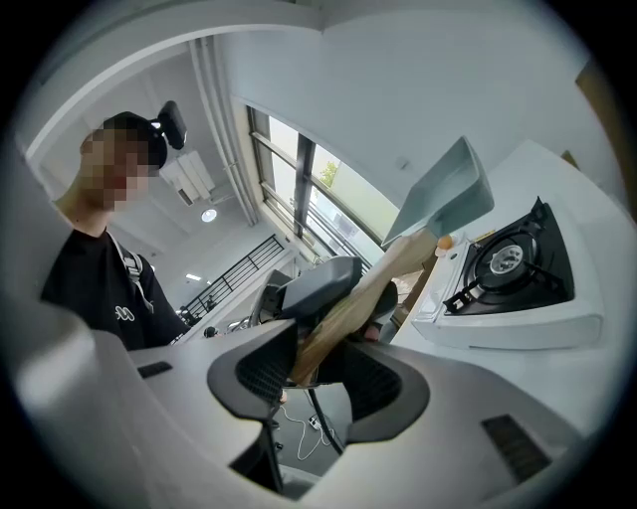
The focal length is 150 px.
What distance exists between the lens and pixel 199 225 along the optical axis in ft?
15.752

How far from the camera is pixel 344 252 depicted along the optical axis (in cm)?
347.6

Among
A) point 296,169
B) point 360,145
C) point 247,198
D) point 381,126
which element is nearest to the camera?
point 381,126

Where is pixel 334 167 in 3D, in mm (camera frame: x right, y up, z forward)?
(229, 1256, 2052)

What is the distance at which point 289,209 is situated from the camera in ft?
13.779

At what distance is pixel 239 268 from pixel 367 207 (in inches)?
216.54

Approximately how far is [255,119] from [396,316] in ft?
14.157

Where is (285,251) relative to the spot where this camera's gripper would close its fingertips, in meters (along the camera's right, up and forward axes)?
(-1.430, 0.093, 6.083)

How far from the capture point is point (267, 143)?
270.6cm

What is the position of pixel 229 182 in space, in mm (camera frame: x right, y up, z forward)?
(-3142, 2433, 4515)

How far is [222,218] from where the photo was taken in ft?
18.164

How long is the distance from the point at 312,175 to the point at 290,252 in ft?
13.380

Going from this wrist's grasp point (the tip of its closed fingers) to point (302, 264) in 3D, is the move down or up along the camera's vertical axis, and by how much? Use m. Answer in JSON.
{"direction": "down", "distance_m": 0.499}

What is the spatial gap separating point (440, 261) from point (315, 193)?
268.8 cm

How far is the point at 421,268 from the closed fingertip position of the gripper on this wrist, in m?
1.350

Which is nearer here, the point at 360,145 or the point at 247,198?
the point at 360,145

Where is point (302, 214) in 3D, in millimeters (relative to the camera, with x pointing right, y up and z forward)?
(-440, 956, 3715)

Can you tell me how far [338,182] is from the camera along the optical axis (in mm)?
2173

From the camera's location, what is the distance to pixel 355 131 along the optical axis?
114.0cm

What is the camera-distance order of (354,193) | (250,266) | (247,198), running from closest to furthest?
(354,193), (247,198), (250,266)

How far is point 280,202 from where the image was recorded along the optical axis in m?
4.285

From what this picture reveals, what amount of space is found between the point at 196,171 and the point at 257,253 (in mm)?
3753

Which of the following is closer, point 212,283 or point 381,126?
point 381,126

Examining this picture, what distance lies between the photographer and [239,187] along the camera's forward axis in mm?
4319

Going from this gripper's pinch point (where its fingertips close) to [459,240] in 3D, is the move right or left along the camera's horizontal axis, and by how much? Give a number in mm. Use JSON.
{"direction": "right", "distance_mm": 595}

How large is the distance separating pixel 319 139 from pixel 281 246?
521.2 centimetres

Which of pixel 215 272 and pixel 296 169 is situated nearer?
pixel 296 169
